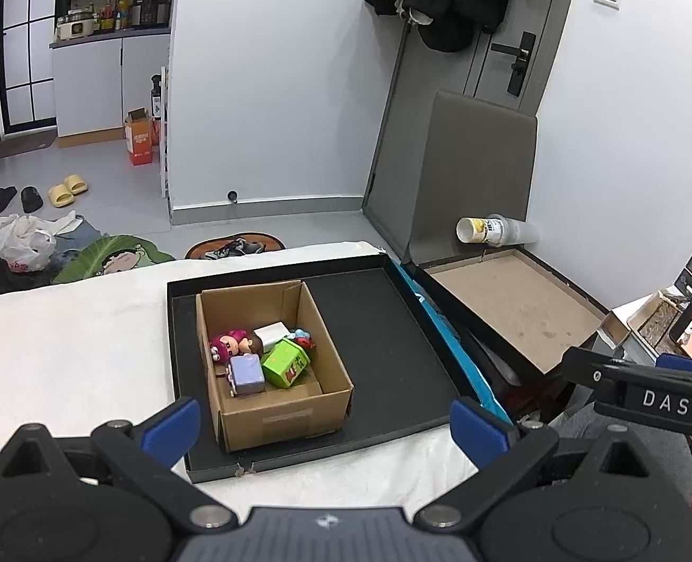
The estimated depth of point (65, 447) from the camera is 7.1 centimetres.
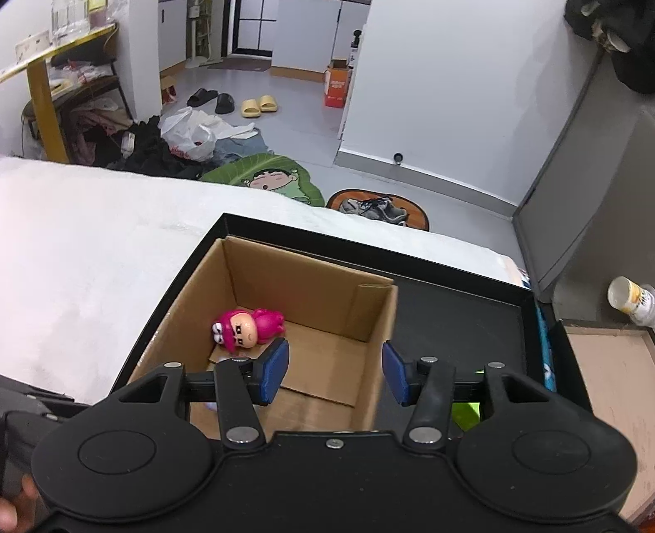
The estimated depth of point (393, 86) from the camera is 107.4 centimetres.
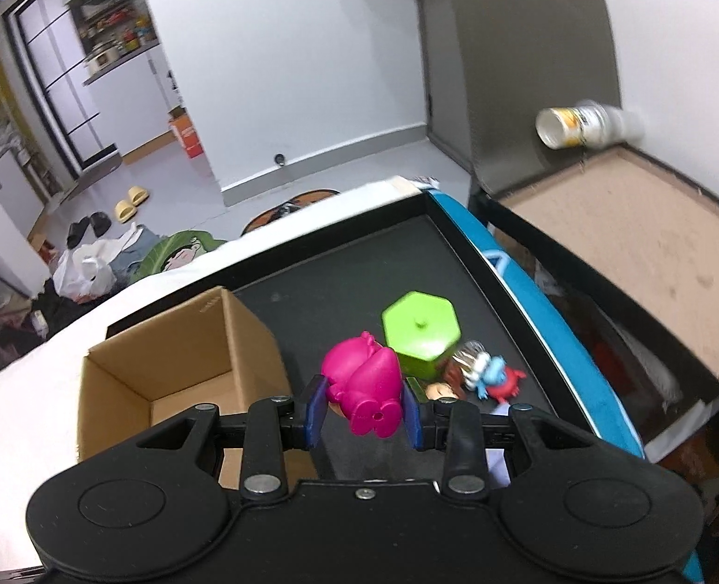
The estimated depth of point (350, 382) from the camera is 12.0 centimetres.
